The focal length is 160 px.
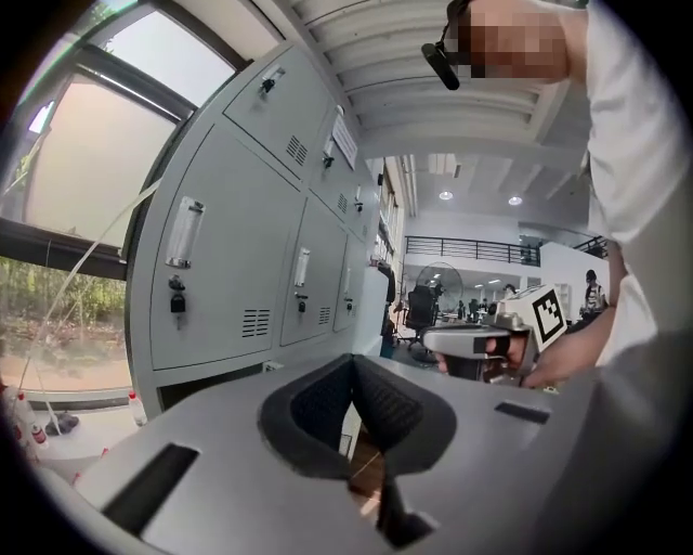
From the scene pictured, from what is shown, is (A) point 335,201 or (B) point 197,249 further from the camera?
(A) point 335,201

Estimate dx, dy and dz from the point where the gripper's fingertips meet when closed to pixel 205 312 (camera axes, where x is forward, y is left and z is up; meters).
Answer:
(0.116, 0.256, -0.009)

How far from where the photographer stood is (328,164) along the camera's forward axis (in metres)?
0.461

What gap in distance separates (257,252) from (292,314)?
0.661ft

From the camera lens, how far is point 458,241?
5.366 metres

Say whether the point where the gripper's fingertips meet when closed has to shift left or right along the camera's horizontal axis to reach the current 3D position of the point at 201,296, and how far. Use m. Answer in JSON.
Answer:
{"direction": "left", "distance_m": 0.256}

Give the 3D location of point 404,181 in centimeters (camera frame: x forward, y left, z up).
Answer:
(469.7, -178.0, 307.6)

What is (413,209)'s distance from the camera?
5.848m

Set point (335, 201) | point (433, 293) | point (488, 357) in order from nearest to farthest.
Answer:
point (488, 357) → point (335, 201) → point (433, 293)

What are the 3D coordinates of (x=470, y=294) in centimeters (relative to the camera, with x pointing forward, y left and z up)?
(528.1, -452.7, -65.4)

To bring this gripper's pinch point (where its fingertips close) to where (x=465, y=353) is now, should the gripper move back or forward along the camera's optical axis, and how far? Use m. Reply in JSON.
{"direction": "forward", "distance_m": 0.039}

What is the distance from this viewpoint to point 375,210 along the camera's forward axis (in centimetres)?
109.7

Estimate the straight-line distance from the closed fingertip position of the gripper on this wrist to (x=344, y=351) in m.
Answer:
0.772

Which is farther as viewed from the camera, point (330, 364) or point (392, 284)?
point (392, 284)

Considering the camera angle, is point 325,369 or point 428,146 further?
point 428,146

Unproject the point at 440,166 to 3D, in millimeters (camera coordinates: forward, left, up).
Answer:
(3928, -2686, 3268)

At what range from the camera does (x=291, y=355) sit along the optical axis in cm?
43.9

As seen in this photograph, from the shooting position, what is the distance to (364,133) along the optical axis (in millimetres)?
1517

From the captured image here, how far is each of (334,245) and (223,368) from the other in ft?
1.633

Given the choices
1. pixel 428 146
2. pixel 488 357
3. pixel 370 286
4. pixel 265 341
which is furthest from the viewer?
pixel 428 146

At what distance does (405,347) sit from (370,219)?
243.2 cm

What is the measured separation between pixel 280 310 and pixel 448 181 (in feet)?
20.254

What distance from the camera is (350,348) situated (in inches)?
34.30

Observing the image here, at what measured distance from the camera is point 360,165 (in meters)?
0.749

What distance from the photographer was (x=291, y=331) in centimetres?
43.5

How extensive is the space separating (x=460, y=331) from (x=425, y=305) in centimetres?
277.5

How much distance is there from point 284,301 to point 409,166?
5.322 meters
